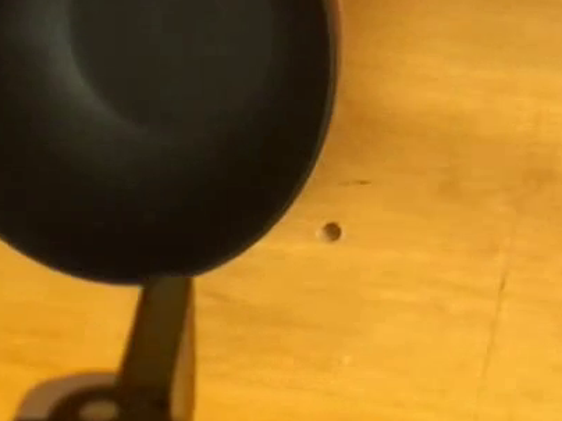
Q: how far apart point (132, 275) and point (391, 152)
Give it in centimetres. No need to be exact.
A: 12
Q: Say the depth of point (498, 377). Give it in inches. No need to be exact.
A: 19
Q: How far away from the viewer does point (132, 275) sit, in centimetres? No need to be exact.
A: 41
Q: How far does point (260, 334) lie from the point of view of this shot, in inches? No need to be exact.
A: 19
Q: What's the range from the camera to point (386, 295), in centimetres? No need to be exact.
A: 47
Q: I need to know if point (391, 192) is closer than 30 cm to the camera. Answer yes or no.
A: no
